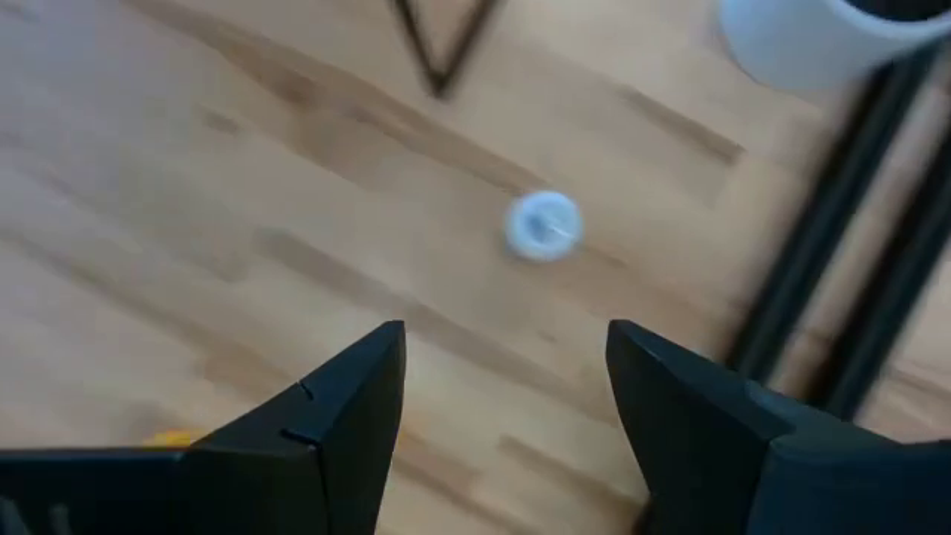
Break down the path from the hand to the white plant pot near x=810, y=37 into its three gripper-frame parts. [centimeters]
right 15.9 centimetres / up 7.9 centimetres / forward 17.1 centimetres

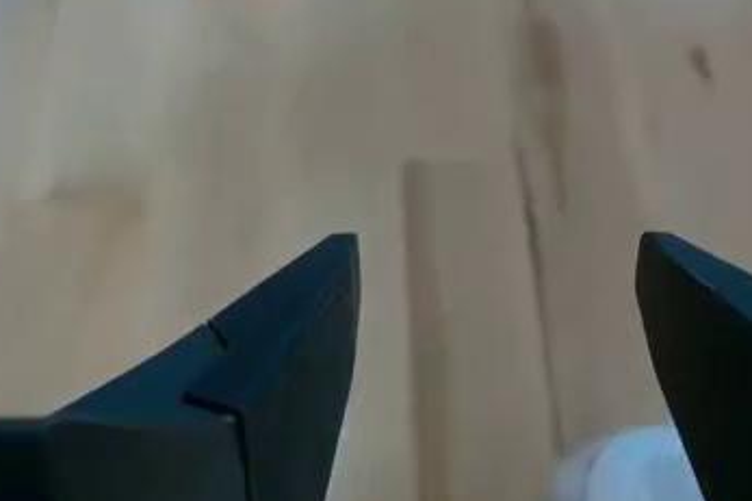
Break down the path from the hand to the white cap near x=627, y=493 into its three gripper-frame parts. [centimeters]
right 4.3 centimetres / down 11.4 centimetres / forward 6.6 centimetres

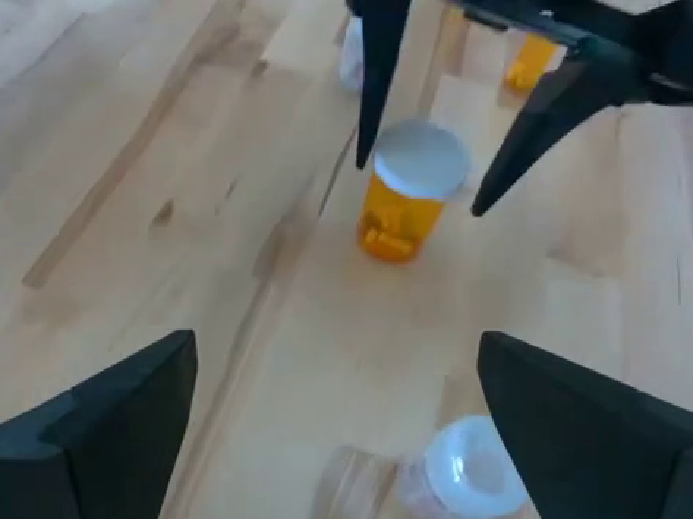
Break down the path from the hand to the orange bottle near x=408, y=188 into its three gripper-frame parts. [centimeters]
right 3.9 centimetres / up 1.7 centimetres / forward 11.4 centimetres

